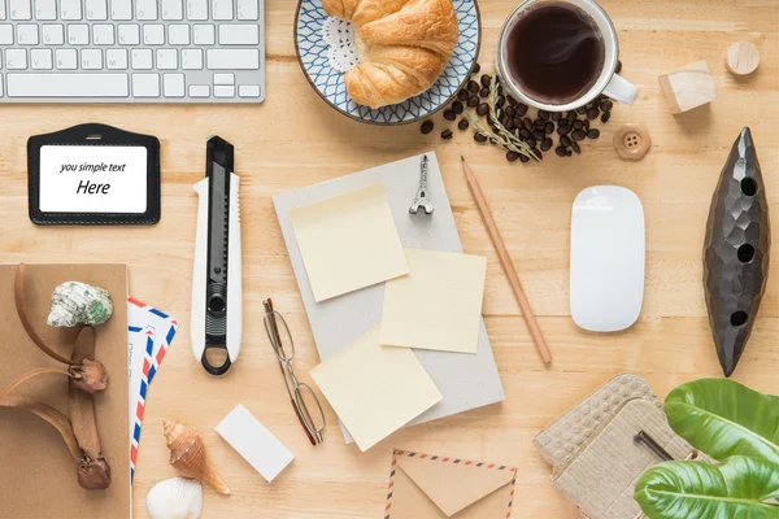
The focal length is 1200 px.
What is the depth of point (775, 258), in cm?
95.1
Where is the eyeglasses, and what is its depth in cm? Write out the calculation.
Pixel: (291, 380)
Opposite edges: (265, 300), (320, 443)
Span in the image = √((320 - 265)² + (443 - 300)²) = 153 px
Real span ≈ 12.0 cm
Depth = focal length · real span / span in the image = 1200 · 12.0 / 153 = 94.1 cm
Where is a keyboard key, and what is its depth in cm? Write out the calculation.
Pixel: (68, 86)
Opposite edges: (8, 84), (126, 86)
Span in the image = √((126 - 8)² + (86 - 84)²) = 118 px
Real span ≈ 9.1 cm
Depth = focal length · real span / span in the image = 1200 · 9.1 / 118 = 92.5 cm
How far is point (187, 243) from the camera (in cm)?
94.1
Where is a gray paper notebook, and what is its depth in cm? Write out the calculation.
Pixel: (369, 302)
Opposite edges: (340, 178), (460, 411)
Span in the image = √((460 - 340)² + (411 - 178)²) = 262 px
Real span ≈ 20.6 cm
Depth = focal length · real span / span in the image = 1200 · 20.6 / 262 = 94.4 cm
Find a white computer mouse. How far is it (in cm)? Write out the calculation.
Pixel: (606, 258)
Opposite edges: (605, 331), (609, 186)
Span in the image = √((609 - 605)² + (331 - 186)²) = 145 px
Real span ≈ 11.3 cm
Depth = focal length · real span / span in the image = 1200 · 11.3 / 145 = 93.5 cm
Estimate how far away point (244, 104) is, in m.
0.934
